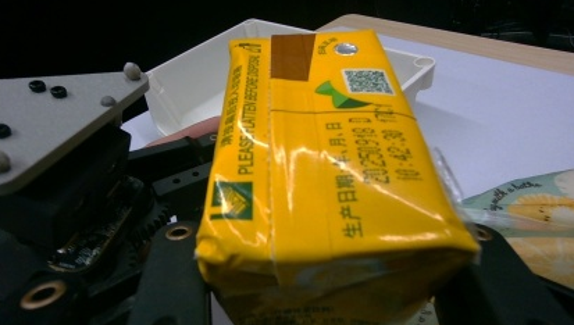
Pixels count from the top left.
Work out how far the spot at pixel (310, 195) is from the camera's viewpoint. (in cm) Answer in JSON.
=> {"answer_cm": 6.2}
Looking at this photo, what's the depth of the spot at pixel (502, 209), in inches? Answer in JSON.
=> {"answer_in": 6.3}
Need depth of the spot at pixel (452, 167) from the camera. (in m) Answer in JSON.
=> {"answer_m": 0.284}
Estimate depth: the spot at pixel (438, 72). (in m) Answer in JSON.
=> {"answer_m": 0.394}
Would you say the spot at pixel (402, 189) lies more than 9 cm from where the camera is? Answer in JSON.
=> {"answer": false}
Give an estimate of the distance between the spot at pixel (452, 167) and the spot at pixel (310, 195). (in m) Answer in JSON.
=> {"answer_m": 0.269}
